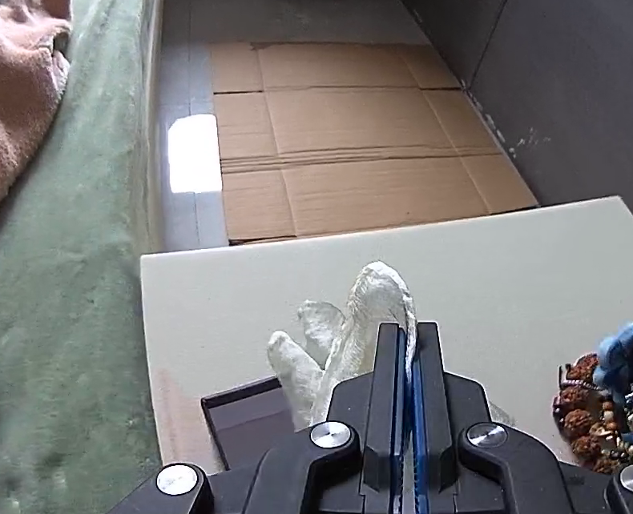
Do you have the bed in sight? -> Yep.
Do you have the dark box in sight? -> Yep.
